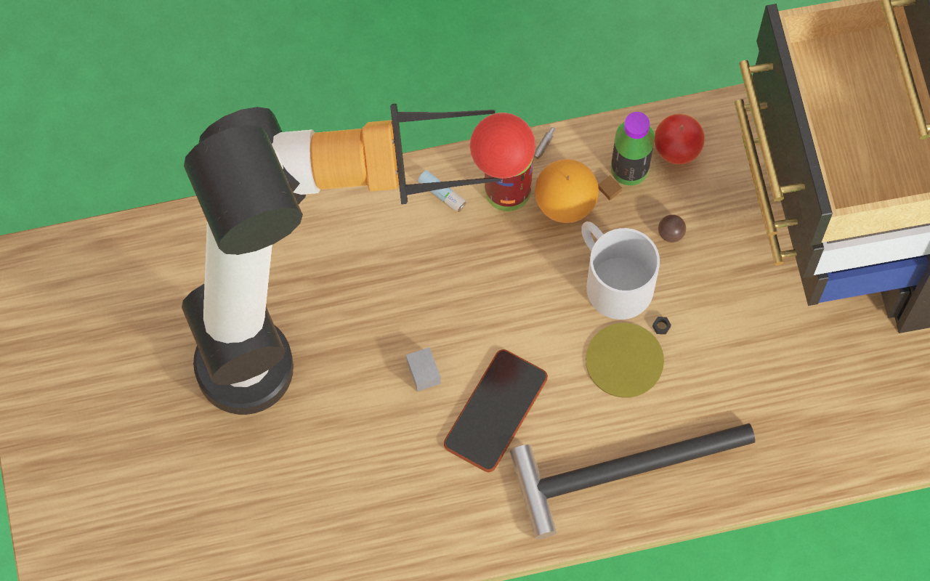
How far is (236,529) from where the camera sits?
2.685 metres

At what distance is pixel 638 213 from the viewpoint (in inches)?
111.22

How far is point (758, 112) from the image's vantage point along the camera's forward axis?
2.466 m

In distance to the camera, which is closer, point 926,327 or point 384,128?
point 384,128

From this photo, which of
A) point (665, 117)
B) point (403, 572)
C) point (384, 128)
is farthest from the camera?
point (665, 117)

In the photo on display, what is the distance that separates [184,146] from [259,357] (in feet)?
3.823

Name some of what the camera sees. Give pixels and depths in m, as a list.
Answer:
- coaster (625, 360): 2.753 m
- hammer (611, 470): 2.683 m

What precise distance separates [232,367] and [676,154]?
2.059ft

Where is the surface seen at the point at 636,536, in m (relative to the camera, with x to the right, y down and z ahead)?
(0.202, 0.291, 2.681)

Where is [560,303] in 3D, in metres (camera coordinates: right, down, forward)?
(0.117, 0.017, 2.783)

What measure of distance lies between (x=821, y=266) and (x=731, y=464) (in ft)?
0.992

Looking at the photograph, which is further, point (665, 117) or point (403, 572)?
point (665, 117)

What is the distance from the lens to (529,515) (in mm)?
2673

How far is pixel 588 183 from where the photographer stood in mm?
2769

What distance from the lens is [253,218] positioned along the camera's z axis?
223.1 cm

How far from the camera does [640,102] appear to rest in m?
3.719

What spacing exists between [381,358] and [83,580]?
442 millimetres

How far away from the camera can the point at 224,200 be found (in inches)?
88.13
